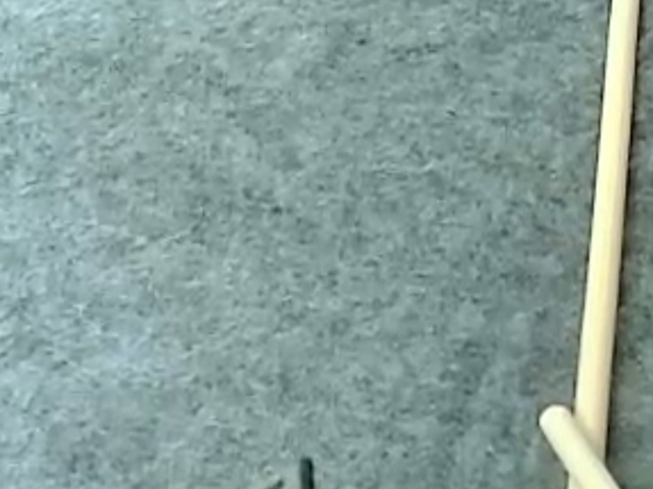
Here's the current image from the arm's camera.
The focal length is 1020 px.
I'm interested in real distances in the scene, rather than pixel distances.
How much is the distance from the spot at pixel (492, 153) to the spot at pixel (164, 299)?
0.071 meters

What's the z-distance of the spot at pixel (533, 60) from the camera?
0.214 meters

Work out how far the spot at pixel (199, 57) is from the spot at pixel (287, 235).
0.052 meters

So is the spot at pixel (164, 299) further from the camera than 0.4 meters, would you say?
no

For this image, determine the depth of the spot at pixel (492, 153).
0.204 meters

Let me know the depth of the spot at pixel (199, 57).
0.232 meters

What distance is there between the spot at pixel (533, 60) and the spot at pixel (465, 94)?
0.016 meters

